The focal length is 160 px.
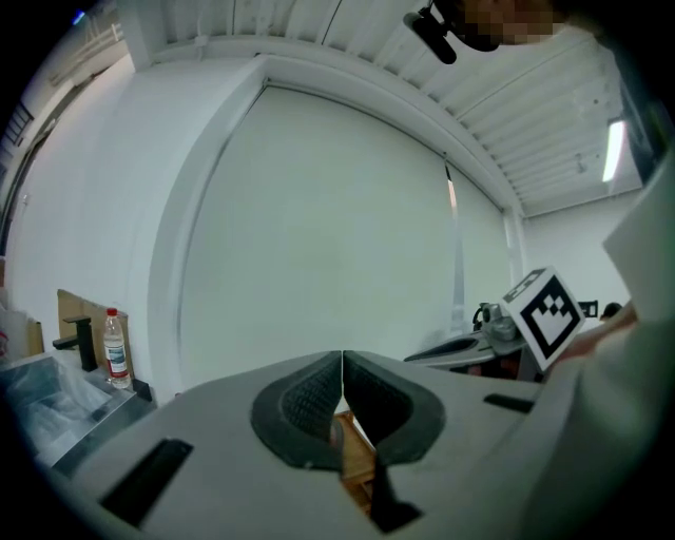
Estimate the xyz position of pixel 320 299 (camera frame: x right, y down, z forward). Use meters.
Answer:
(-0.086, 0.137, 0.708)

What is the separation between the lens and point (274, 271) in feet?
2.118

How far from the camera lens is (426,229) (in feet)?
3.439

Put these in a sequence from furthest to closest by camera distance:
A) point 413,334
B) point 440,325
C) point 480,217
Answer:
point 480,217, point 440,325, point 413,334

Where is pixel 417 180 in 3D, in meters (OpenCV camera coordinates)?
(0.614, -0.696, 1.084)

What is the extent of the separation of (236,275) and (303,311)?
0.319 m

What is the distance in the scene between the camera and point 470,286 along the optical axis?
1.229 m

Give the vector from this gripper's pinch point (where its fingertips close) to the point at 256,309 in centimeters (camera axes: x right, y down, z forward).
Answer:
(-34.5, 11.4, 48.8)

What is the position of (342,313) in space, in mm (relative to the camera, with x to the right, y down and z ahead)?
(15, 215, 741)

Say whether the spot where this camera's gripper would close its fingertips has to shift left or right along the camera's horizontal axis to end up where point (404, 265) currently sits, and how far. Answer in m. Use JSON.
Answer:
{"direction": "right", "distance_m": 0.390}

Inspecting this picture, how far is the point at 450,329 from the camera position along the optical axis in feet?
3.514

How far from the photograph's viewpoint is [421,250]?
99.9 centimetres

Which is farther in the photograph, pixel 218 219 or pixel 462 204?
pixel 462 204

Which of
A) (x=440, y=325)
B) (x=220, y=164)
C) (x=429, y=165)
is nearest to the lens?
(x=220, y=164)

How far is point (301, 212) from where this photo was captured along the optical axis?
719 millimetres

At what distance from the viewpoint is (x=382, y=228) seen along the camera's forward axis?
2.915 ft

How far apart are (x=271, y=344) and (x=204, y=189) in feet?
2.491

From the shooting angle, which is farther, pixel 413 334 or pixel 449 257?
pixel 449 257

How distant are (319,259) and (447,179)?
61.60 inches

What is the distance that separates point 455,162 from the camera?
54.17 inches

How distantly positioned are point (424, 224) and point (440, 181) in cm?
61.7

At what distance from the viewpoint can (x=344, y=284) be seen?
2.500ft

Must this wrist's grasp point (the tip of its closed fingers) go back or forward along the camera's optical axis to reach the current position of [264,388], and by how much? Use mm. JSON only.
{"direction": "back", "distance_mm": 54}

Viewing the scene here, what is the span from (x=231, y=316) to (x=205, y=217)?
44.0 centimetres

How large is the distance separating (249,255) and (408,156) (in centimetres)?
138.3

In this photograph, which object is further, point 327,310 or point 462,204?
point 462,204

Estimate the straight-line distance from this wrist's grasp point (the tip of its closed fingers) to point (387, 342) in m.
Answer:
0.846
